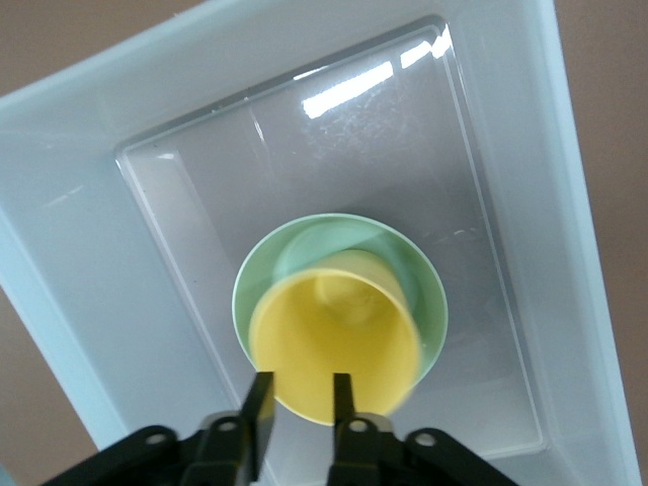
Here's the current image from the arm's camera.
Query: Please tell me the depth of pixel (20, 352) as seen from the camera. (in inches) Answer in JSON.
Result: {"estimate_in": 12.7}
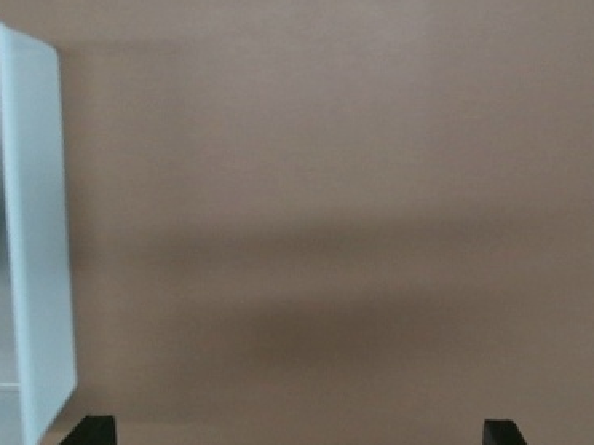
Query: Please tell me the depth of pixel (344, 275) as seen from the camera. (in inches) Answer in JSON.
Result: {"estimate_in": 21.1}
